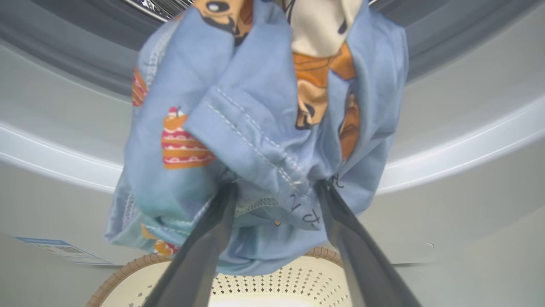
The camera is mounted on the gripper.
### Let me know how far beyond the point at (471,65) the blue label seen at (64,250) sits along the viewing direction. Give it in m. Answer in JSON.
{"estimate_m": 0.120}

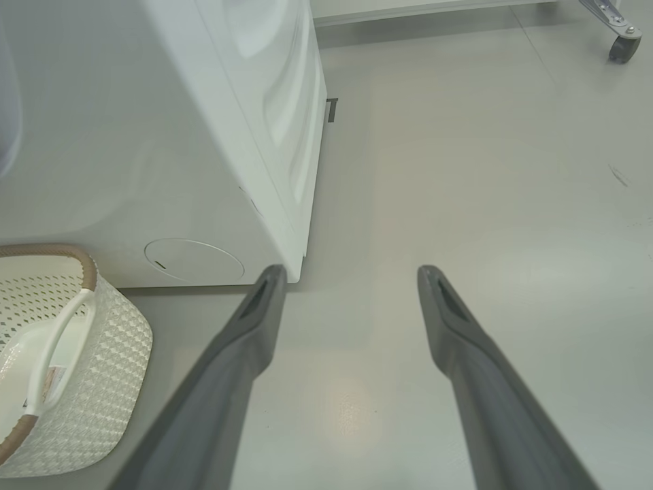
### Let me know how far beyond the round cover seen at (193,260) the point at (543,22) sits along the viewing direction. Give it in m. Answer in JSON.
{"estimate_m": 0.422}

